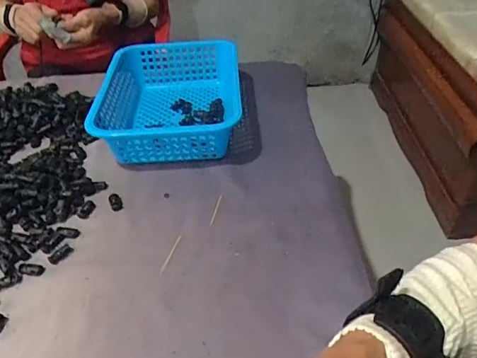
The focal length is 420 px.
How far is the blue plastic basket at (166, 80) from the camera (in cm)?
70.3
